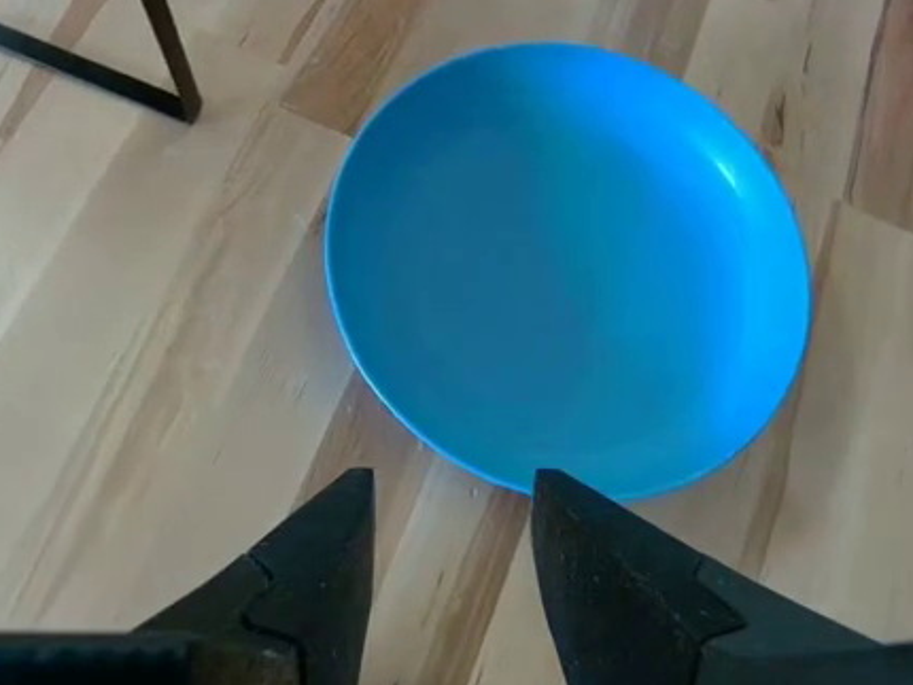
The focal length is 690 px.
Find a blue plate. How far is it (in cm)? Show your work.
Position in the image: (567, 268)
Endpoints: (325, 248), (807, 290)
Size in pixels = sqrt((807 - 325)^2 + (290 - 248)^2) = 484 px
Physical size: about 19.7 cm
Depth = focal length * physical size / size in pixels = 690 * 19.7 / 484 = 28.1 cm
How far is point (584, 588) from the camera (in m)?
0.08
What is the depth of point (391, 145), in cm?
29.0
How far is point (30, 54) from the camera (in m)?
0.31
